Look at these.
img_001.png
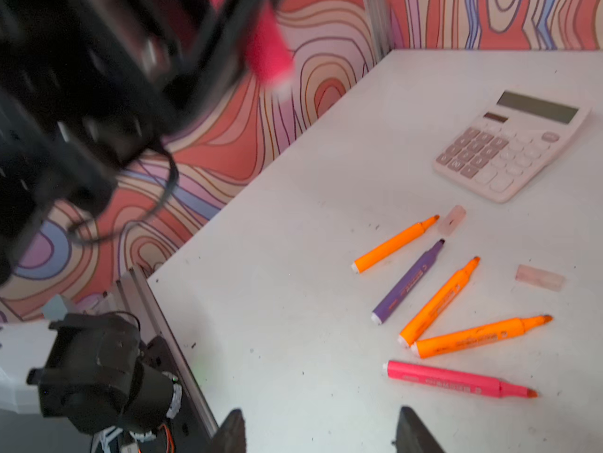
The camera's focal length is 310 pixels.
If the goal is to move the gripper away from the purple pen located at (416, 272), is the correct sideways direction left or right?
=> Left
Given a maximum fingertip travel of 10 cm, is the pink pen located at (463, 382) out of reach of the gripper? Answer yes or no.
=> Yes
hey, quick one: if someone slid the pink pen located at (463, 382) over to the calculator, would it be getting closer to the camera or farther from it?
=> Farther
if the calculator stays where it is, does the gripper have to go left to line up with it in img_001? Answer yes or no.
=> No
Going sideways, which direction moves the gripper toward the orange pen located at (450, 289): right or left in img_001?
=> Right
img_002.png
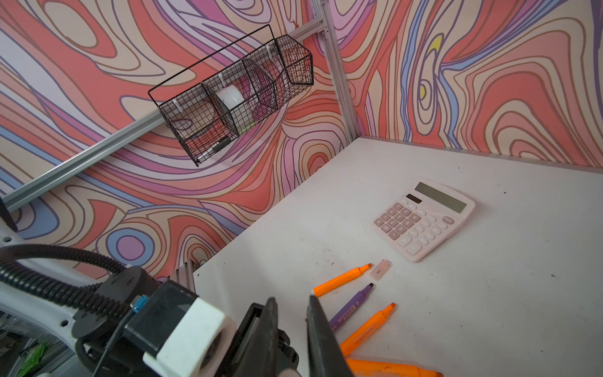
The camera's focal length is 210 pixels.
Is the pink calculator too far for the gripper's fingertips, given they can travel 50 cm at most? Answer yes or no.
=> No
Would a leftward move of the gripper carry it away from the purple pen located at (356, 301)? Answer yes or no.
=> Yes
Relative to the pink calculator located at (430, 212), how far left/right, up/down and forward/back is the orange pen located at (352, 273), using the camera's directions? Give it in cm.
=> 15.0 cm to the left; 10.5 cm down; 0.9 cm back
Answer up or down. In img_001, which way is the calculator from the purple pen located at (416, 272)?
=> Up
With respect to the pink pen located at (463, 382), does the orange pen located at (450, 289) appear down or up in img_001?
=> Up
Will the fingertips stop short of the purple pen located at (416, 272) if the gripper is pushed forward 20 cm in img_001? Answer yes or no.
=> Yes
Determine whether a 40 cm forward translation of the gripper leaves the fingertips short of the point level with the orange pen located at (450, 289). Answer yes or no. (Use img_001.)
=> No
